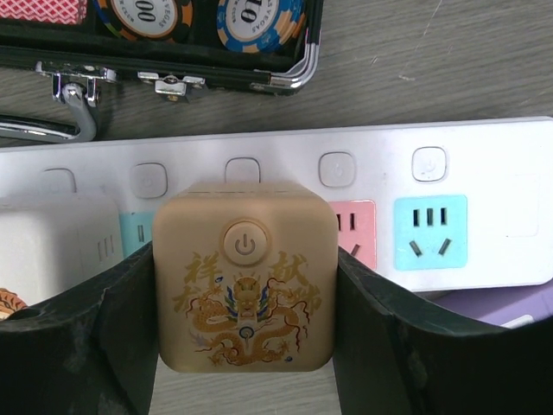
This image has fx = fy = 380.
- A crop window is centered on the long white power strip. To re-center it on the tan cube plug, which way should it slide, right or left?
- Left.
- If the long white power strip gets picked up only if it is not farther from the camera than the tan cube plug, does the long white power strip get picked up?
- No.
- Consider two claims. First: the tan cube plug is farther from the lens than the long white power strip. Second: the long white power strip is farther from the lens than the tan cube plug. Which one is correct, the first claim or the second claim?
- The second claim.
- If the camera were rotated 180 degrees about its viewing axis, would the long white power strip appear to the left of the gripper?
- Yes.
